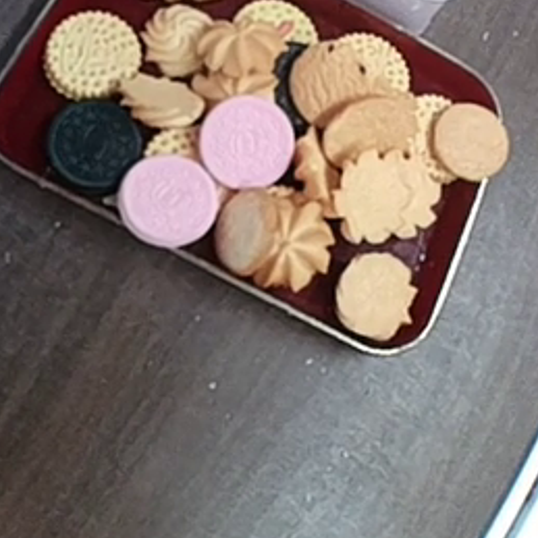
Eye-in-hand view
- how wide the tan cookie at pixel column 92, row 55 is? (Unit: meters)
- 0.047 metres
- Could you work out the distance between the red tray at pixel column 21, row 102 and the tan cookie at pixel column 92, row 55? (Unit: meters)
- 0.042 metres
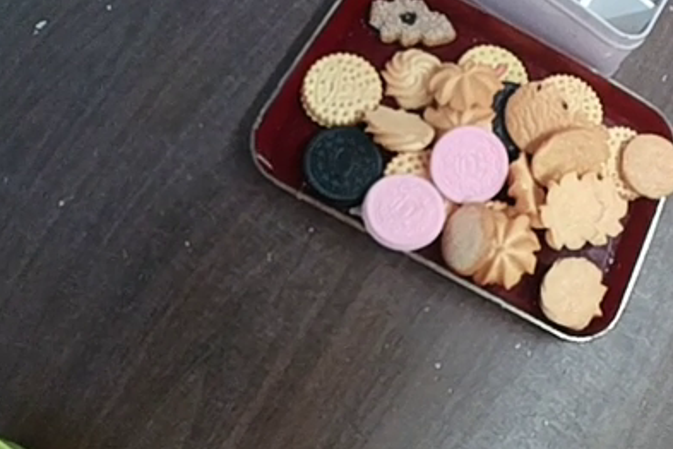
- Could you work out the distance between the tan cookie at pixel column 343, row 88 and the red tray at pixel column 281, row 129? (Unit: meters)
- 0.044 metres
